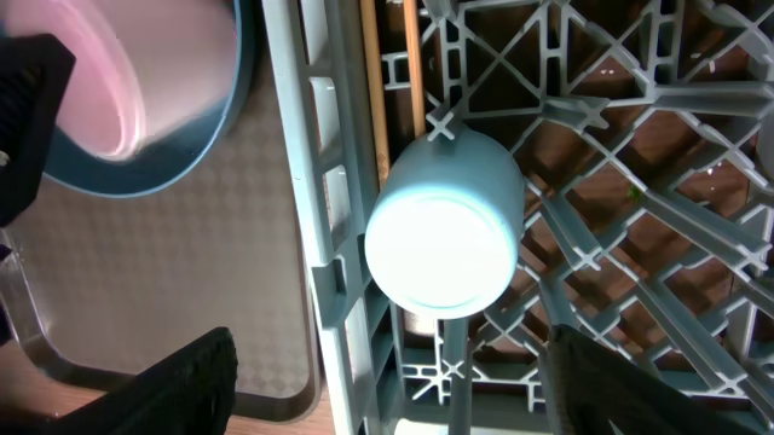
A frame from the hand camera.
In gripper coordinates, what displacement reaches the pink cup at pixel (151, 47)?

0.104 m to the left, 0.067 m up and 0.116 m forward.

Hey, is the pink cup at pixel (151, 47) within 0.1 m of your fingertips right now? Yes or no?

No.

